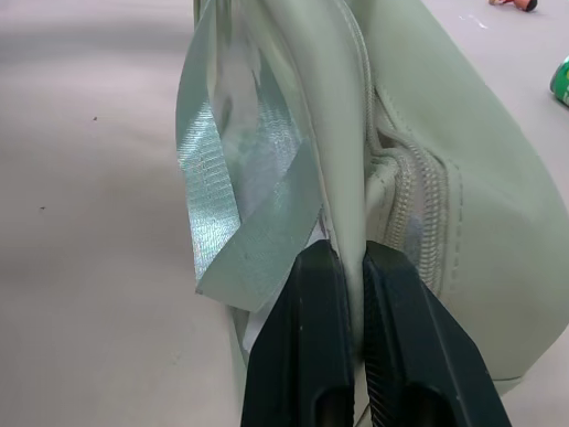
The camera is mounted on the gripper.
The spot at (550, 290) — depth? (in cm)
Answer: 9.9 cm.
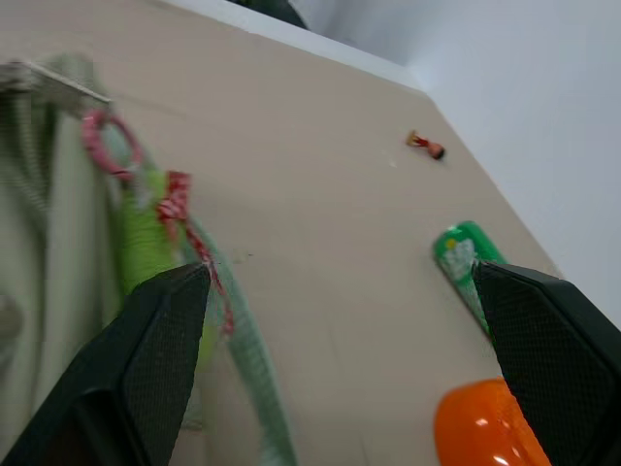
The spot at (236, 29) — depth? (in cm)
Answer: 59.6 cm.
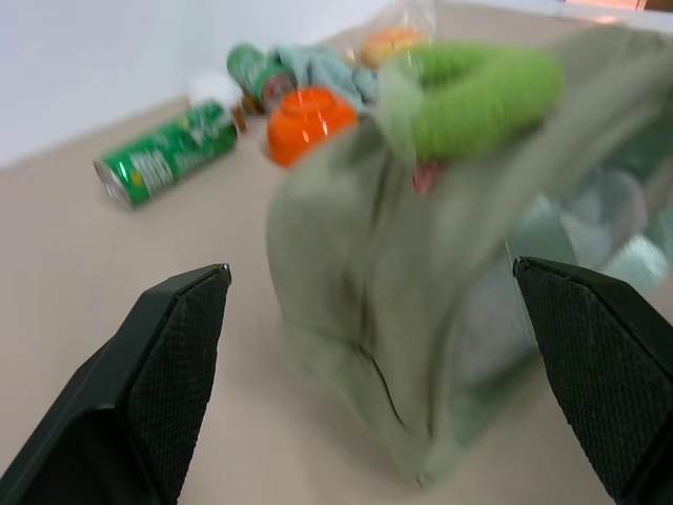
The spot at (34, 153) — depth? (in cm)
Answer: 51.1 cm.
